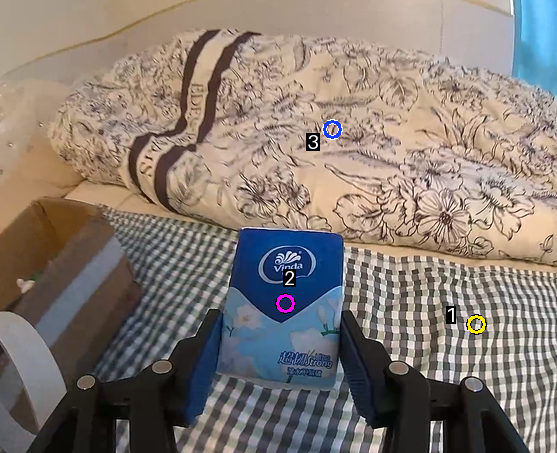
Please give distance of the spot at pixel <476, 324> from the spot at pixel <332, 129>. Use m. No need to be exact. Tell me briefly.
Approximately 0.41 meters.
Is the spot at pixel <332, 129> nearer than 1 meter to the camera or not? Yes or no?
Yes.
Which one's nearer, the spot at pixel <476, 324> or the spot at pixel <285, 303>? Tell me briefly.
The spot at pixel <285, 303> is closer.
